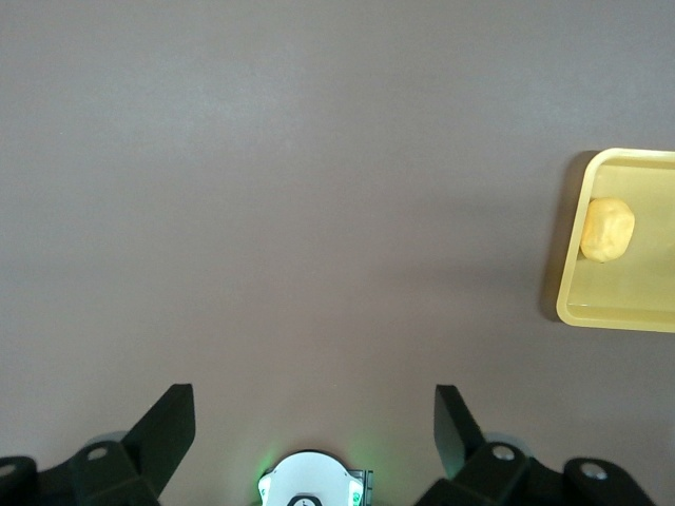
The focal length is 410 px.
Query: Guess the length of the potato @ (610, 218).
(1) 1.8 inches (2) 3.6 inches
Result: (2) 3.6 inches
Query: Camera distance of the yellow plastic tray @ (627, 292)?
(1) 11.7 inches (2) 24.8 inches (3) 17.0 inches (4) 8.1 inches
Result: (2) 24.8 inches
